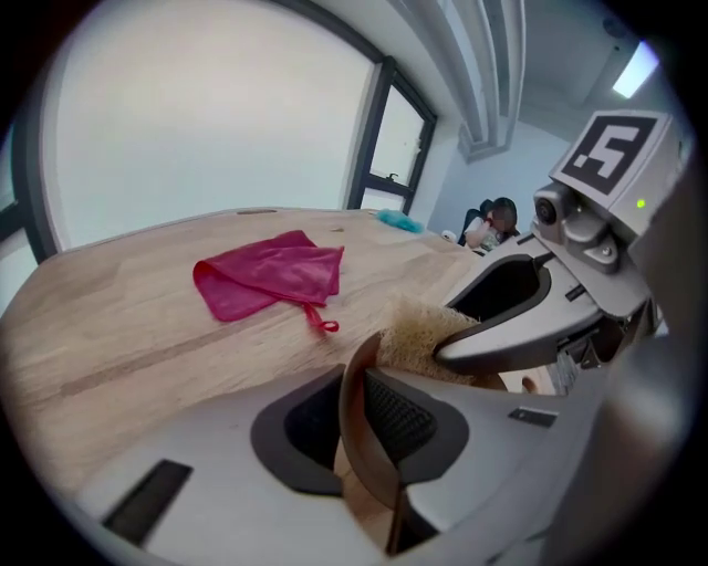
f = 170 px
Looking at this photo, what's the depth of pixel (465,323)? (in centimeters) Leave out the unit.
9.8
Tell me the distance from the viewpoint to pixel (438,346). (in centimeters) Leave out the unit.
9.9
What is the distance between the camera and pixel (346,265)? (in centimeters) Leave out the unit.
26.9
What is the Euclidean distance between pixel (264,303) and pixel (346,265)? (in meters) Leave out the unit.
0.144
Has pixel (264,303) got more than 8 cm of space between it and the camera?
Yes.
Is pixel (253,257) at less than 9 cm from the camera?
No.
